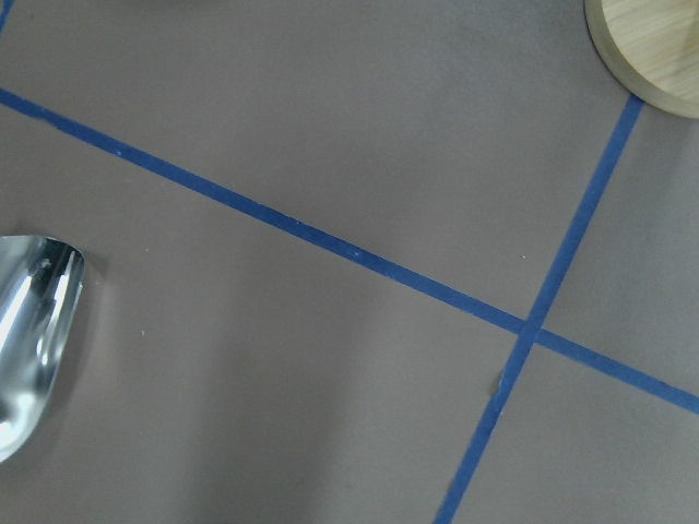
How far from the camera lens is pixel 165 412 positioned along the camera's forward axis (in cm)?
33.3

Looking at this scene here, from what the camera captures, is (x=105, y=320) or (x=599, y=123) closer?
(x=599, y=123)

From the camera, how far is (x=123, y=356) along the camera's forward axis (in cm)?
33.5

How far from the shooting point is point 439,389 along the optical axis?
321 mm

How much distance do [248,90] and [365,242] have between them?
0.409 feet

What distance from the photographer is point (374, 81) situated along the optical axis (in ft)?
1.055

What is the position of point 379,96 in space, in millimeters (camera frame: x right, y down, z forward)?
(18, -104, 321)

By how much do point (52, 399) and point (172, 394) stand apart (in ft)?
0.271

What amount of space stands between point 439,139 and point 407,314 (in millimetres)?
113

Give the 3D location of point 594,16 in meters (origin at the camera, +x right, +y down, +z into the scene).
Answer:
(0.148, -0.148, 0.306)

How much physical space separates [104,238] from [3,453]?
152 millimetres

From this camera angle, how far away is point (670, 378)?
12.25 inches

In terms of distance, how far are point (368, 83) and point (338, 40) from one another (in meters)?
0.034

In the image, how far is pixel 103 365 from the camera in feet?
1.102

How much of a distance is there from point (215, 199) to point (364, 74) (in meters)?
0.125

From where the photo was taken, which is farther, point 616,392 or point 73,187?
point 73,187

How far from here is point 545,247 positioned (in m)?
0.315

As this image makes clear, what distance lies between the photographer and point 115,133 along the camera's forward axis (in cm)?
33.3

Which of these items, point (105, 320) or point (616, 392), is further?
point (105, 320)

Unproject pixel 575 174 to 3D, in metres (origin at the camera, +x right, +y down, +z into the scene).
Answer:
(0.139, -0.054, 0.314)

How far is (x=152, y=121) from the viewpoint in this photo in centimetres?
33.2
